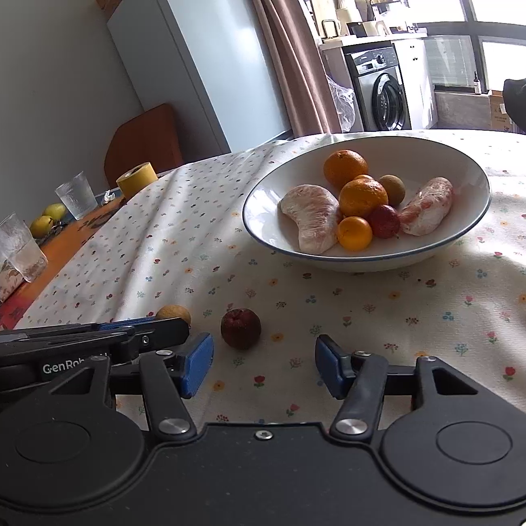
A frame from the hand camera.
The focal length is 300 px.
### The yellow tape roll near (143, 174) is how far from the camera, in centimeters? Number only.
53.7

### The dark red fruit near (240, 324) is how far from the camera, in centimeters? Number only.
18.1

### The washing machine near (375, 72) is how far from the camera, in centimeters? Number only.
136.8

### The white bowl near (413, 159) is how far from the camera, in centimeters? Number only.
25.6

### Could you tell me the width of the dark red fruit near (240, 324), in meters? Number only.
0.025

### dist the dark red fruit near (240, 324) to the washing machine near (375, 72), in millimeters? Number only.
1770

